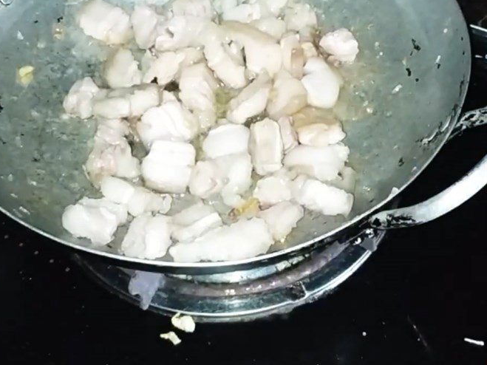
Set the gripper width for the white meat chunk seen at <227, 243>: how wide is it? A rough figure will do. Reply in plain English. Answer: The width of the white meat chunk seen at <227, 243> is 2 cm.
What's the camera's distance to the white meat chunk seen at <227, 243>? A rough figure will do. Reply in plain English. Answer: As far as I can tell, the white meat chunk seen at <227, 243> is 68 cm from the camera.
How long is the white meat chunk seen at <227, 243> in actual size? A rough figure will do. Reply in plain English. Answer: Physically, the white meat chunk seen at <227, 243> is about 6 cm in length.
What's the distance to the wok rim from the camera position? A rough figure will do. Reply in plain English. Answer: The estimated depth of the wok rim from the camera is 62 cm.
